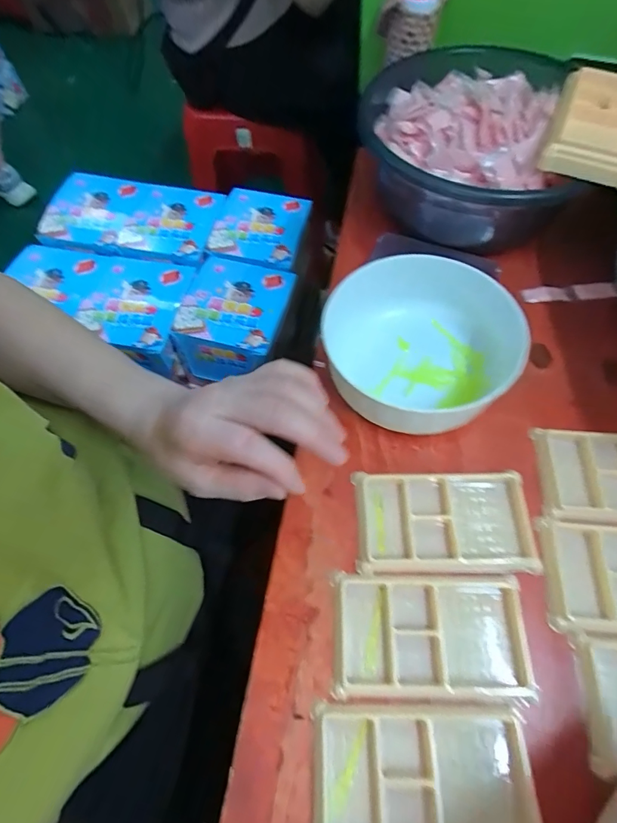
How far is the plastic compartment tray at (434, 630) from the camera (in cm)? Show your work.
Edge pixels: (335, 637), (527, 640)
Physical span ≈ 13.9 cm
Span in the image = √((527 − 335)² + (640 − 637)²) = 192 px
Focal length ≈ 420 px
Distance = focal length × physical span / span in the image = 420 × 13.9 / 192 = 30.4 cm
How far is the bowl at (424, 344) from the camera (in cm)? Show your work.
Edge pixels: (321, 344), (530, 344)
Physical span ≈ 18.7 cm
Span in the image = 530 − 321 = 209 px
Distance = focal length × physical span / span in the image = 420 × 18.7 / 209 = 37.6 cm
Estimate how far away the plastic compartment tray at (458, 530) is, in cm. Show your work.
Edge pixels: (357, 523), (531, 523)
Physical span ≈ 13.7 cm
Span in the image = 531 − 357 = 174 px
Distance = focal length × physical span / span in the image = 420 × 13.7 / 174 = 33.1 cm
